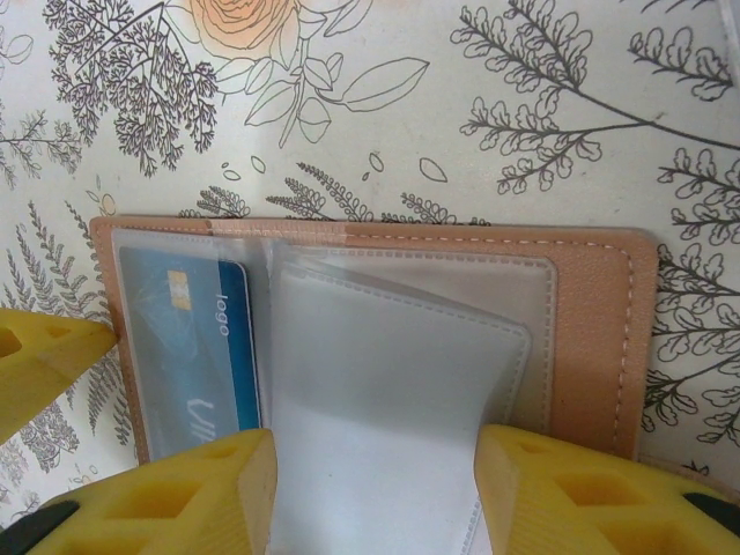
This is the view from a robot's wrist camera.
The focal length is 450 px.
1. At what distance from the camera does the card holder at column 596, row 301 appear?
~79 millimetres.
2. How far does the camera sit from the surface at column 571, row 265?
~80 millimetres.
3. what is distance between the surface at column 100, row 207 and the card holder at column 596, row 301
~157 millimetres.
